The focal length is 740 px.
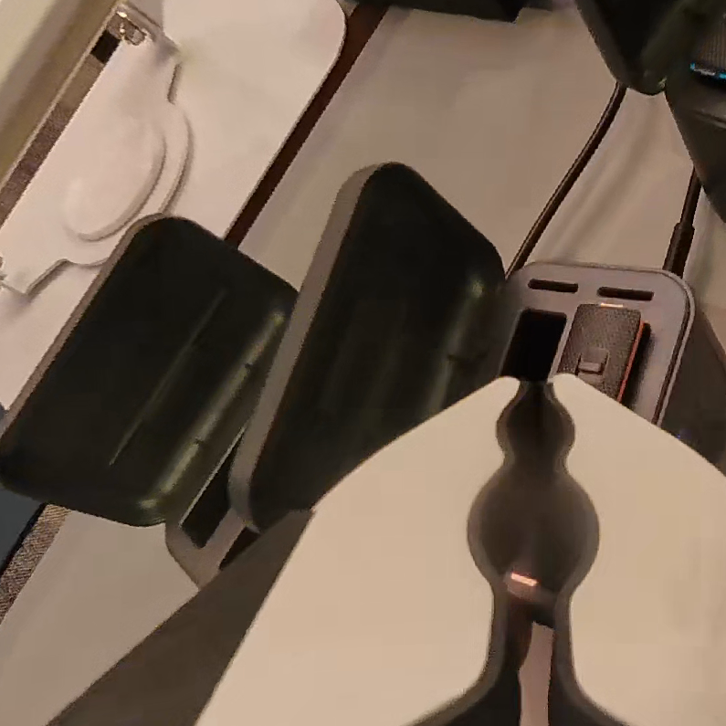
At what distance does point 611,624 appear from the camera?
2.83 inches

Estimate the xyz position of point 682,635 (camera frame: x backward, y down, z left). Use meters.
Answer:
(-0.069, 0.029, -0.034)

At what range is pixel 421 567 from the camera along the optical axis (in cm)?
8.4

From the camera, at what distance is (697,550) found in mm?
80

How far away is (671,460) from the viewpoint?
0.10m

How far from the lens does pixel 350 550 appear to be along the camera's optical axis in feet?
0.29

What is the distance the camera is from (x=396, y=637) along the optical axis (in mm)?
76

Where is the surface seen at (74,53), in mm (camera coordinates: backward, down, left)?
(-247, -84, 75)

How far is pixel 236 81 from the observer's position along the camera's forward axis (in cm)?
36.5

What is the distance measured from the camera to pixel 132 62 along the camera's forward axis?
16.51 inches

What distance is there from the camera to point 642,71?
0.540 ft
